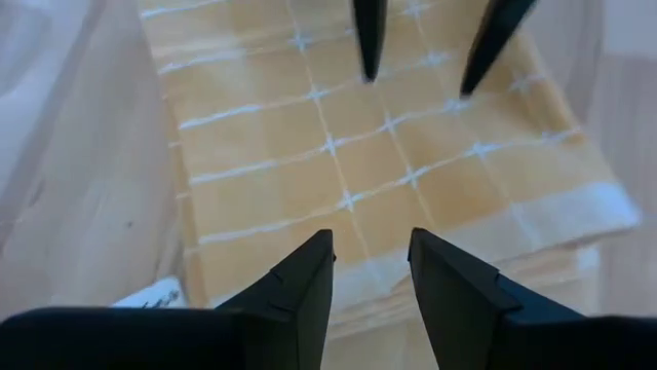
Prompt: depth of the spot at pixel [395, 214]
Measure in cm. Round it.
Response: About 17 cm.

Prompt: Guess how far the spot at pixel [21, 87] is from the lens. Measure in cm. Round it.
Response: About 20 cm.

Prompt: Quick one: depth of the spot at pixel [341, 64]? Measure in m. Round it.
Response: About 0.19 m.

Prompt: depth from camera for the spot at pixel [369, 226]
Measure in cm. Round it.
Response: About 17 cm.

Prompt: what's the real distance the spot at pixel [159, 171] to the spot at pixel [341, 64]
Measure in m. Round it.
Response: About 0.12 m.

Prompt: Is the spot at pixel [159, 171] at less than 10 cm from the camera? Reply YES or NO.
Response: NO.

